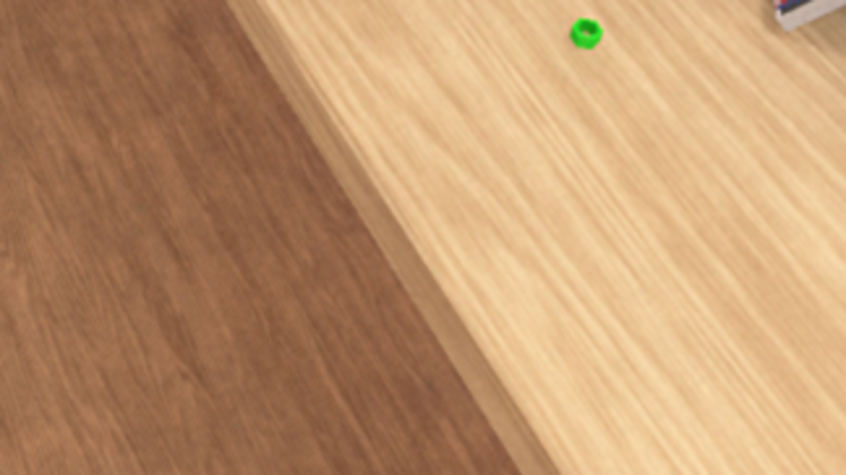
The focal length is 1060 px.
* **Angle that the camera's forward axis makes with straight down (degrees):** 36°
